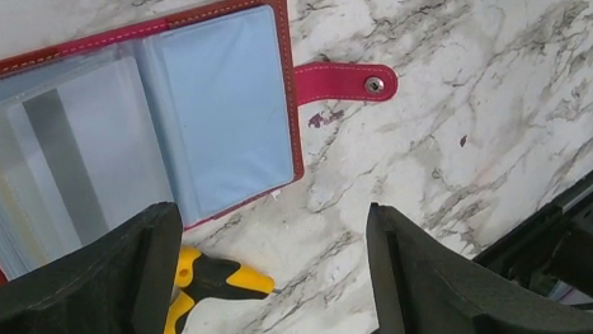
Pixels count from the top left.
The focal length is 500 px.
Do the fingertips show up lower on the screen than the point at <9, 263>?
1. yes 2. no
2.
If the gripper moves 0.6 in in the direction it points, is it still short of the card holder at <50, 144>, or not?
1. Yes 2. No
1.
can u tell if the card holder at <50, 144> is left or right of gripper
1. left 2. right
1.
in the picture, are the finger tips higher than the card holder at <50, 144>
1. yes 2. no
2.
